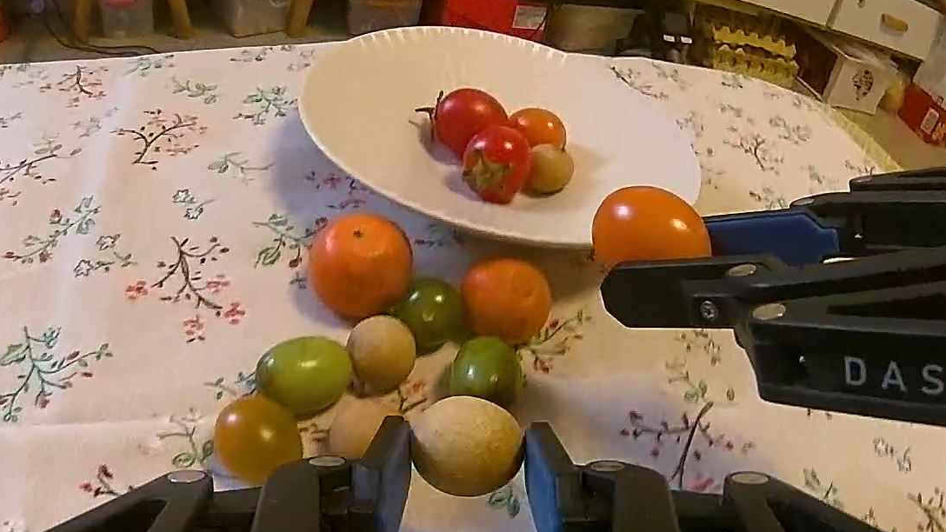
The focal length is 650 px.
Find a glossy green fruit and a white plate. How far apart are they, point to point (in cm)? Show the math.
Glossy green fruit: at (303, 373), depth: about 21.8 cm
White plate: at (362, 94), depth: about 33.7 cm
Difference across the image: about 13.4 cm
Depth difference = 33.7 - 21.8 = 11.9 cm
Straight-line distance = sqrt(difference across the image^2 + depth difference^2) = sqrt(13.4^2 + 11.9^2) = 17.9 cm
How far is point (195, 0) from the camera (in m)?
1.119
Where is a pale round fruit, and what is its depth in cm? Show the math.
Pixel: (468, 443)
Opposite edges: (467, 396), (467, 496)
Span in pixels = 496 - 396 = 100 px
Physical span: about 2.3 cm
Depth = focal length * physical span / span in pixels = 650 * 2.3 / 100 = 14.9 cm
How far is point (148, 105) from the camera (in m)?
0.347
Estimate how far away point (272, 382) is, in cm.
21.5
